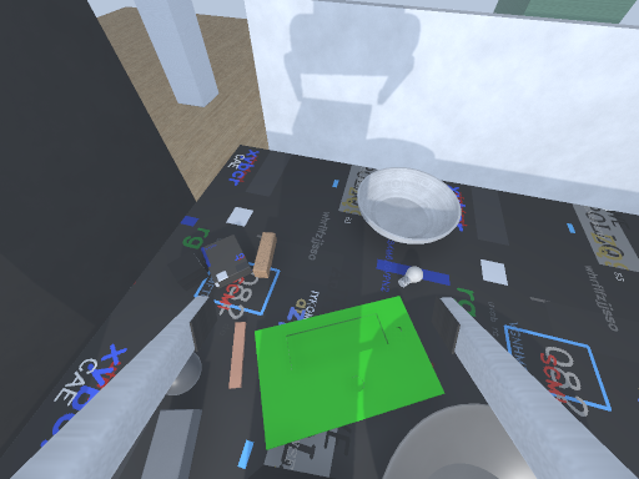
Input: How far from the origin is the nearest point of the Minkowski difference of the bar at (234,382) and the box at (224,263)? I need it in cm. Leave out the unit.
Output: 6
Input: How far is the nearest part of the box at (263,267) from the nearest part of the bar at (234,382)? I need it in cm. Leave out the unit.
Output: 6
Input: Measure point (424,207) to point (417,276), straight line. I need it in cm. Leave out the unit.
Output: 14
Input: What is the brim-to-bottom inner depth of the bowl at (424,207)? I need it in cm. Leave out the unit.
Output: 4
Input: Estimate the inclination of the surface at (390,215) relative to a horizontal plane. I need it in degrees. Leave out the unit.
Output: 0
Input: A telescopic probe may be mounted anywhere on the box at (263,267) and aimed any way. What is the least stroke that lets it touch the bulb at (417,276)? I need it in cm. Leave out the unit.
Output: 18
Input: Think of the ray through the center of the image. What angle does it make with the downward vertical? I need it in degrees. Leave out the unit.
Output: 36
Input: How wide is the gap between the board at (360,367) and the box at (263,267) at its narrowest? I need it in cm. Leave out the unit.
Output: 7
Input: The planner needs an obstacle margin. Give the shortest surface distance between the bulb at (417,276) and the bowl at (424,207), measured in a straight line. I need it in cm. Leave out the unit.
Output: 3
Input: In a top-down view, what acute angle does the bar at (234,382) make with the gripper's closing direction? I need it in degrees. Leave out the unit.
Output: 84
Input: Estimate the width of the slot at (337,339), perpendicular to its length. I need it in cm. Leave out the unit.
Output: 4
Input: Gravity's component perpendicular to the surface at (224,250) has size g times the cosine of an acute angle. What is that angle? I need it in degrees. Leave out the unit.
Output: 0
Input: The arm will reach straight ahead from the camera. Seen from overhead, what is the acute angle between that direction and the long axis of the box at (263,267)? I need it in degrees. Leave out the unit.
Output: 3
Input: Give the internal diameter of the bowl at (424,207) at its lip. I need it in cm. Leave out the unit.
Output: 15
